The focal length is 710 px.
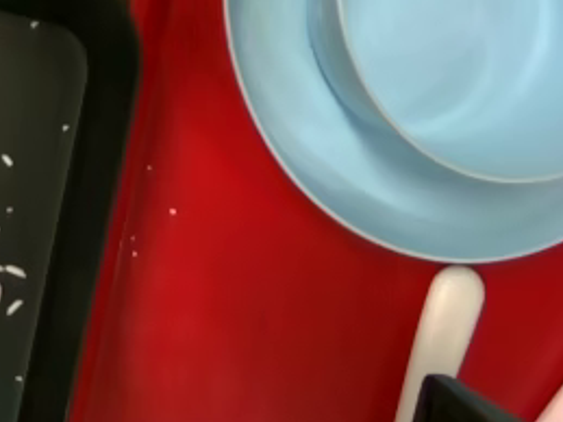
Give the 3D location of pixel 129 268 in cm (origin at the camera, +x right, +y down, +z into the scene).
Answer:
(-5.3, 2.0, 24.0)

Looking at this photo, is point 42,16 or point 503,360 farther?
point 503,360

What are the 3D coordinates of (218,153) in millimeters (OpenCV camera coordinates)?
(-23, -20, 247)

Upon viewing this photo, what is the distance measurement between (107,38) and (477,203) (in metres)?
0.152

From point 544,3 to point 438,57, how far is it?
0.154 feet

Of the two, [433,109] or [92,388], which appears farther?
[433,109]

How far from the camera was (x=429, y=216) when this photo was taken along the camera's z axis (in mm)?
273

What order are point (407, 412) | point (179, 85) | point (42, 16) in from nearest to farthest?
point (42, 16), point (179, 85), point (407, 412)

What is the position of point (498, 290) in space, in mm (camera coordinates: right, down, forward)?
(80, 30, 297)

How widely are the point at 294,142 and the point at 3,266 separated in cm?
10.7

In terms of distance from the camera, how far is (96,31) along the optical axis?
210 millimetres

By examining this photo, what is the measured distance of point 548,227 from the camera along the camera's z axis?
0.937 ft

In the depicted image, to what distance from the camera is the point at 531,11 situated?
0.926 ft

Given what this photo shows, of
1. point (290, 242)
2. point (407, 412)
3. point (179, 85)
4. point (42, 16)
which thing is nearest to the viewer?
point (42, 16)

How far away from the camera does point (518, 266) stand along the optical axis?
0.981ft

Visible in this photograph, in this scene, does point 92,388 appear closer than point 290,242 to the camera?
Yes

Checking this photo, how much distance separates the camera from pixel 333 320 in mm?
272

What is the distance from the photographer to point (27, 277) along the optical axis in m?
0.227

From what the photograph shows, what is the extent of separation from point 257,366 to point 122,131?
0.108m

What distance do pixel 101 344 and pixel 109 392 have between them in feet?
0.057

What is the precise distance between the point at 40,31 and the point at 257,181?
0.300 feet

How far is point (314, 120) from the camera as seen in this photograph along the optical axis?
0.828 ft

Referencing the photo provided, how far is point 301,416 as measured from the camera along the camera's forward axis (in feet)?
0.892
